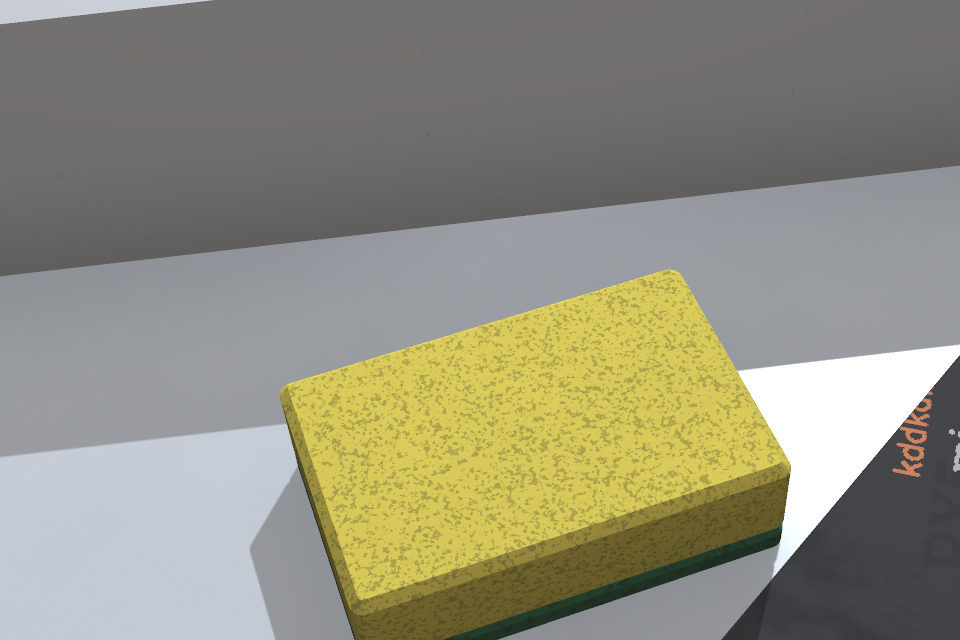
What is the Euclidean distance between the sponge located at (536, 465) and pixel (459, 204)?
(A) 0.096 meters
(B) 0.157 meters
A
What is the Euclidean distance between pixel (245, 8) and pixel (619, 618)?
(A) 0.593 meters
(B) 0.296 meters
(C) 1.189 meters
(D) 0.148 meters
D
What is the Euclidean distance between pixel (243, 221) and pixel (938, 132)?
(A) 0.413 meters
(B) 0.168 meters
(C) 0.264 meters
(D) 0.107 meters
B
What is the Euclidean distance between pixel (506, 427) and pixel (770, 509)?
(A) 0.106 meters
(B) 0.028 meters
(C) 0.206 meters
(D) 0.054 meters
D
